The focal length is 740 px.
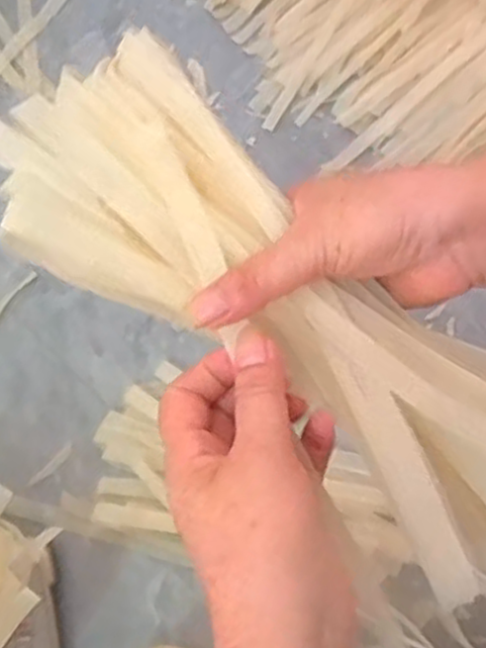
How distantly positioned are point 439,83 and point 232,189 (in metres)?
0.61

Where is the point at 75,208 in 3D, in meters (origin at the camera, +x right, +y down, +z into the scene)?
(-0.075, -0.052, 0.344)

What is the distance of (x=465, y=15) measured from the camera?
868 millimetres

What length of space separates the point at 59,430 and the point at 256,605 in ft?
1.77

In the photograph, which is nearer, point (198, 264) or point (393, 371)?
point (393, 371)

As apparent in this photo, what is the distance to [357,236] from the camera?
298 mm

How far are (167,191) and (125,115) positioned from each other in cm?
3.9

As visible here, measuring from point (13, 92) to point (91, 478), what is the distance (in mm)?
490

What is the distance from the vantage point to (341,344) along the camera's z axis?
1.042 feet

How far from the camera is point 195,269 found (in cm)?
33.4

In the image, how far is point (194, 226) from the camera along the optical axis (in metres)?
0.33

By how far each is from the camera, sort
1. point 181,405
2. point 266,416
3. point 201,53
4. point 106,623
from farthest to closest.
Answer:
point 201,53 > point 106,623 > point 181,405 > point 266,416

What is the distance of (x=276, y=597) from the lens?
256mm

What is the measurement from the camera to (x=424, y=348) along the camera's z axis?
0.33 meters

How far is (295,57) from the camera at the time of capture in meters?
0.89

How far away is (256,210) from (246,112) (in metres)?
0.60

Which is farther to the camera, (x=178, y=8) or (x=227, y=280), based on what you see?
(x=178, y=8)

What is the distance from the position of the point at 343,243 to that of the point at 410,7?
0.68 m

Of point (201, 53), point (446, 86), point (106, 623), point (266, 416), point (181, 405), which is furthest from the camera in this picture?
point (201, 53)

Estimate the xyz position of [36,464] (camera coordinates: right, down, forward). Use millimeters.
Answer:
(-201, 138, 751)

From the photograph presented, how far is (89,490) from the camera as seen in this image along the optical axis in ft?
2.41

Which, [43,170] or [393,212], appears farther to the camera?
[43,170]

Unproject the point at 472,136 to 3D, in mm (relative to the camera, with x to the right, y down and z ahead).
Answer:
(264, -216, 835)
